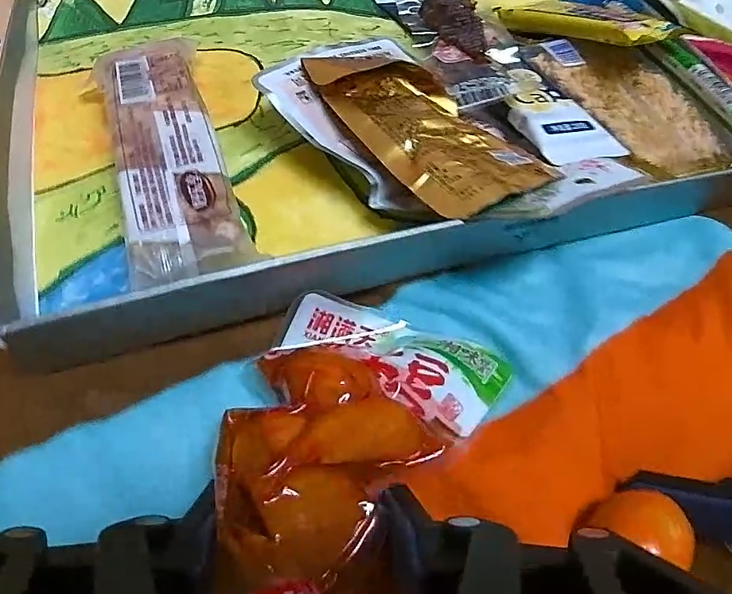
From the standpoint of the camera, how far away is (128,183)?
19.2cm

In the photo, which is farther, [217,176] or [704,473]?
[217,176]

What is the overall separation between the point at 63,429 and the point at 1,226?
0.078 m

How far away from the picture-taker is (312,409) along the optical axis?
0.485 ft

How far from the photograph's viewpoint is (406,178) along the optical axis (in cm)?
20.3

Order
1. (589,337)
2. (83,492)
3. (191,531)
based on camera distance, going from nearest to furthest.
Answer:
(191,531) < (83,492) < (589,337)

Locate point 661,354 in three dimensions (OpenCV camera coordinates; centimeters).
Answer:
(10.4, 1.8, 18.7)

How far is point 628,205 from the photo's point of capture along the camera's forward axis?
21.8cm

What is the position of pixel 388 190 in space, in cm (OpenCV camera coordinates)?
(0.9, -4.0, 21.7)

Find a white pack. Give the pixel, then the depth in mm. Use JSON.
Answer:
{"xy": [567, 121], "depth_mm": 241}

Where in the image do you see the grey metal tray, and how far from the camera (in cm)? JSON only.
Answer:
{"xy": [225, 312], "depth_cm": 19.1}

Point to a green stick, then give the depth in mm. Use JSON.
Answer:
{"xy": [726, 97], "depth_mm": 248}

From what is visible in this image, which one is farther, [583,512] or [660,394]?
[660,394]

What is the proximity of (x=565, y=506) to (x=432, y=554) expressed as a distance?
0.078 metres

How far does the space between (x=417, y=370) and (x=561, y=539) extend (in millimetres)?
66

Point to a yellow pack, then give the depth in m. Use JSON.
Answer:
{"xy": [583, 21], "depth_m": 0.266}

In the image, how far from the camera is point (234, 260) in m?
0.184

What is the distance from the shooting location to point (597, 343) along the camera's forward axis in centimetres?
19.2

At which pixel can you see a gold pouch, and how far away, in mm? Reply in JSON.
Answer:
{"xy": [424, 137], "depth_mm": 214}

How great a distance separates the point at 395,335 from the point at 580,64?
7.51 inches

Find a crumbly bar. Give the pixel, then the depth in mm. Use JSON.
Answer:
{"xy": [647, 113], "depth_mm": 260}

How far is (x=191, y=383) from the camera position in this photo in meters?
0.184

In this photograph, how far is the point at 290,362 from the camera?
6.24 inches
